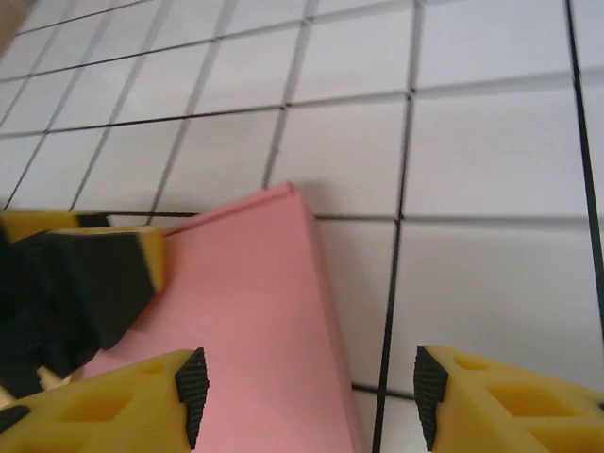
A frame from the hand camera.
Query: Project the fingertip-to-pink paper box at (246,296) vector onto the approach axis: how long is it? (Unit: m) Just the number.
Result: 0.098
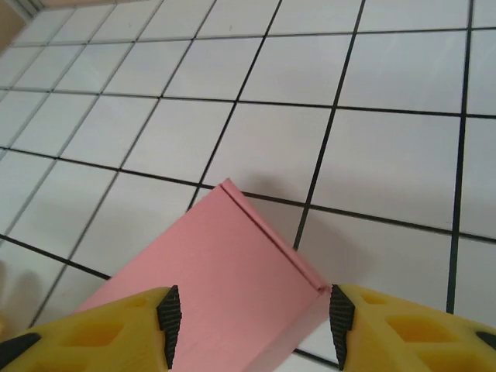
Query: Project the fingertip-to-pink box at (253,298) vector onto the approach axis: how long is it? (Unit: m) Just the number.
Result: 0.061
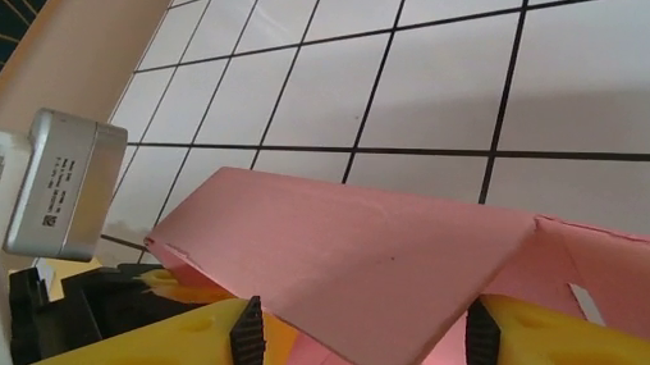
Query: Project the fingertip-to-pink paper box at (374,272) vector onto the approach axis: how long is it? (Unit: m) Just the number.
Result: 0.015
